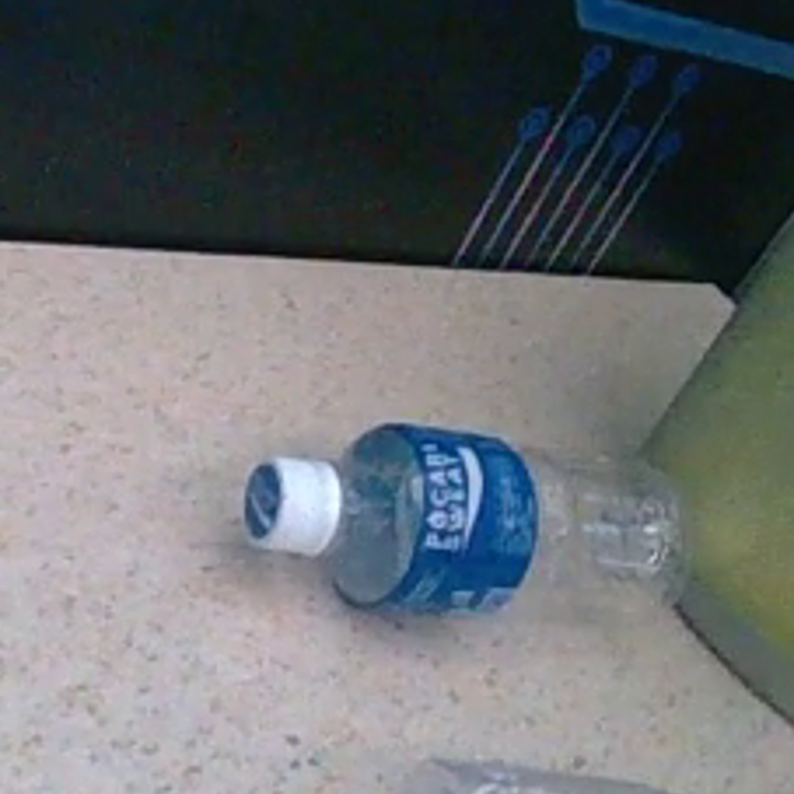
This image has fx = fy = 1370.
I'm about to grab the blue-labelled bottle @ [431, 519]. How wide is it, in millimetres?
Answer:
Roughly 58 mm.
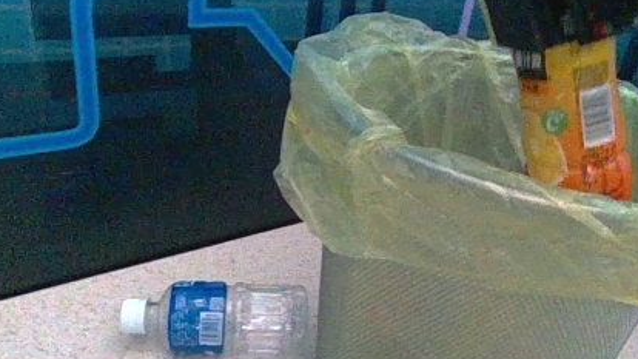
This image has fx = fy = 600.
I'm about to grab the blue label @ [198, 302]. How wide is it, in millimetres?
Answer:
Roughly 46 mm.
